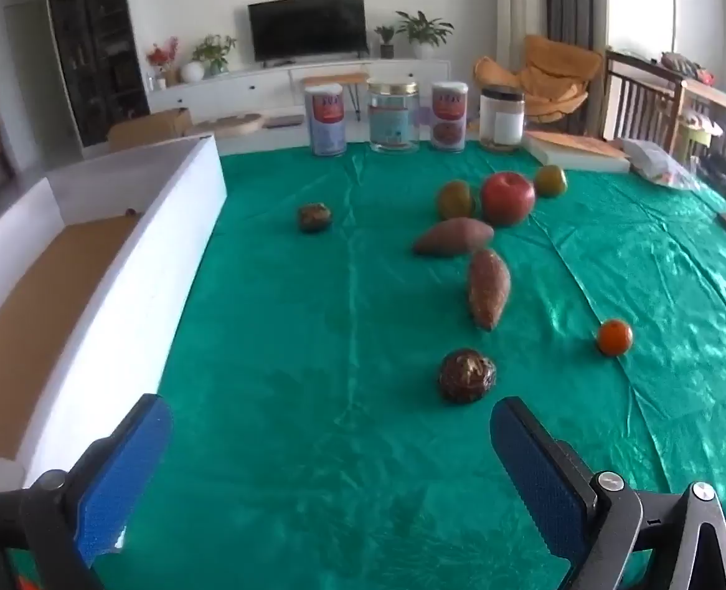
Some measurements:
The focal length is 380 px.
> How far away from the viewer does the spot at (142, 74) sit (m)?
roughly 2.312 m
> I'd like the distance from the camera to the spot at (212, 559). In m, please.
roughly 0.177 m
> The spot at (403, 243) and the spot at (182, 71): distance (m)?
roughly 2.957 m
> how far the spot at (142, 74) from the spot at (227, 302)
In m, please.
roughly 3.072 m
